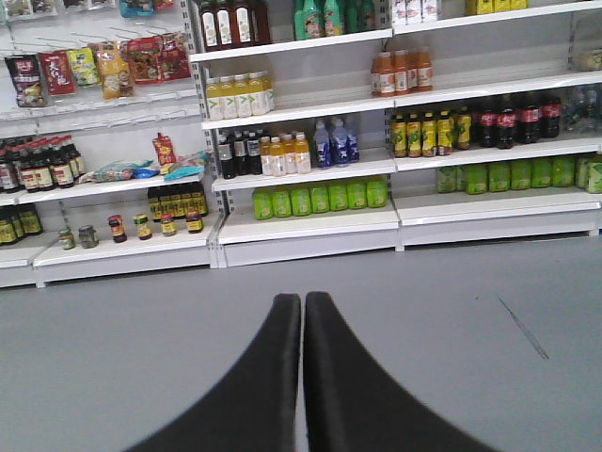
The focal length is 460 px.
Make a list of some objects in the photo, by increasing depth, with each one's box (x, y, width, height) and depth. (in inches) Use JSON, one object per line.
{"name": "white store shelf", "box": [395, 137, 207, 34], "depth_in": 83.1}
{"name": "dark soda bottle", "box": [497, 94, 19, 55], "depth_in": 83.7}
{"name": "white store shelf", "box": [18, 176, 181, 27], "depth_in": 89.3}
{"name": "white store shelf", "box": [213, 148, 183, 43], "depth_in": 89.9}
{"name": "hanging snack bag", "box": [127, 37, 35, 48], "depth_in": 92.3}
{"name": "hanging snack bag", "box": [67, 47, 34, 41], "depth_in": 92.6}
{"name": "hanging snack bag", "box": [159, 32, 32, 49], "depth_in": 92.6}
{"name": "hanging snack bag", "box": [5, 55, 42, 52], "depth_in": 92.9}
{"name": "small glass jar", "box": [78, 225, 21, 24], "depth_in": 93.0}
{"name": "small glass jar", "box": [107, 215, 20, 28], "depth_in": 93.0}
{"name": "hanging snack bag", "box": [93, 41, 41, 59], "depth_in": 93.1}
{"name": "hanging snack bag", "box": [40, 50, 35, 45], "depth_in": 93.1}
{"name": "small glass jar", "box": [134, 214, 18, 26], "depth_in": 93.9}
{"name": "small glass jar", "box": [161, 213, 16, 23], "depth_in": 93.9}
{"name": "small glass jar", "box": [185, 211, 18, 23], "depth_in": 94.0}
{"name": "white store shelf", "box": [218, 202, 181, 43], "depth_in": 94.5}
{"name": "small glass jar", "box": [59, 229, 16, 21], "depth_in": 95.0}
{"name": "hanging snack bag", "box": [152, 133, 26, 33], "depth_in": 96.8}

